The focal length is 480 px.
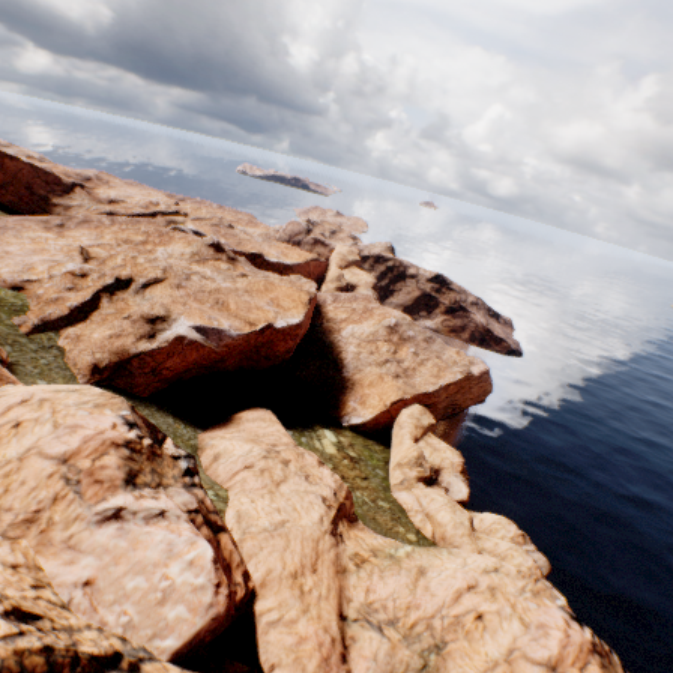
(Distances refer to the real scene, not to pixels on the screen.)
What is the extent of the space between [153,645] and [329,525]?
13.8 metres

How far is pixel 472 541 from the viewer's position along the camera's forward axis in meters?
37.4

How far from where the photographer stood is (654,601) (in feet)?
140

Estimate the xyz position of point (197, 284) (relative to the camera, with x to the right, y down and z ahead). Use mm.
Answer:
(-15057, -5392, 51217)

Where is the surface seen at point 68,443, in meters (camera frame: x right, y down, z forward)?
(-12.75, 5.11, 21.27)

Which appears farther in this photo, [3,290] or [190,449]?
[3,290]

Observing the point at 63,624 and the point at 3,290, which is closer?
the point at 63,624

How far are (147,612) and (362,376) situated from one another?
4183 centimetres

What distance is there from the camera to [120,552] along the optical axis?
18547 millimetres

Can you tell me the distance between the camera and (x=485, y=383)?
62027 millimetres

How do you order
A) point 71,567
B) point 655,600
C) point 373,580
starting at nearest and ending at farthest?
point 71,567, point 373,580, point 655,600

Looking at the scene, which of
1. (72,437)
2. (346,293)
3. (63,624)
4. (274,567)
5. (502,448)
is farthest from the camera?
(346,293)

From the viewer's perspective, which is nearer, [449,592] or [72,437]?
[72,437]

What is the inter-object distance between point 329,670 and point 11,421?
1972 cm

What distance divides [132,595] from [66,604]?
8.03 ft

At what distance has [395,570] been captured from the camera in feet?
91.2

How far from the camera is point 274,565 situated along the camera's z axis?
2419cm

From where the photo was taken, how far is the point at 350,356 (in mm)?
61695

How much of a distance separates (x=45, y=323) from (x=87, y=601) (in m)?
27.2

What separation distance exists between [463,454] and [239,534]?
3730 cm

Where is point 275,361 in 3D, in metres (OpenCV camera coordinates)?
(-7.05, 3.00, 54.18)

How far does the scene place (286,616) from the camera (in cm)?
2205

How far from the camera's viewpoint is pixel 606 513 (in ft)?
176
